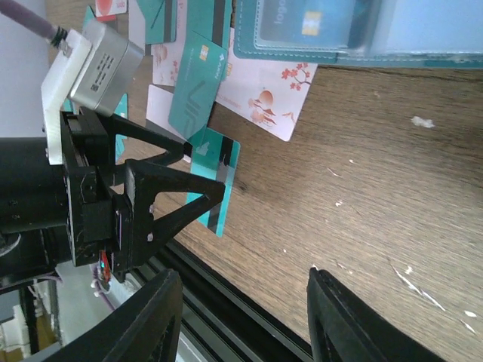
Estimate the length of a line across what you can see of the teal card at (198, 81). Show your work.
Physical size ≈ 8.5 cm
Edges: (186, 138), (208, 40)
Apparent size = √((208 - 186)² + (138 - 40)²) = 100 px
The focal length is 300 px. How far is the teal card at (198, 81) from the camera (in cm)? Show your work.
Depth = focal length · physical size / apparent size = 300 · 8.5 / 100 = 25.5 cm
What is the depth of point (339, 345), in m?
0.070
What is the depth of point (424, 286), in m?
0.145
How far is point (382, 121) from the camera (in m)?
0.148
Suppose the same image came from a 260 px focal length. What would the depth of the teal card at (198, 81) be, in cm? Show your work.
Depth = focal length · physical size / apparent size = 260 · 8.5 / 100 = 22.1 cm
